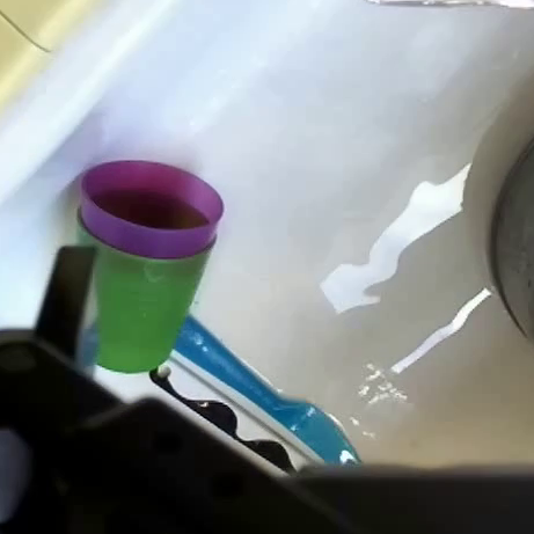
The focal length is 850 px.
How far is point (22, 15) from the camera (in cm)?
29.1
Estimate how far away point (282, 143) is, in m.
0.478
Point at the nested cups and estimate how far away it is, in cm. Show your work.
Location: (148, 283)
Edges: (150, 161), (150, 370)
Size in the image = 370 - 161 = 209 px
True size ~ 11.6 cm
Depth = focal length * true size / size in the image = 850 * 11.6 / 209 = 47.2 cm
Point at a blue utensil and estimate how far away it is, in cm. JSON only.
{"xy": [273, 399], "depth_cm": 52.9}
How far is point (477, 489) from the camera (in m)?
0.094
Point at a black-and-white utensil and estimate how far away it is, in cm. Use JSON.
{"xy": [222, 412], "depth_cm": 53.3}
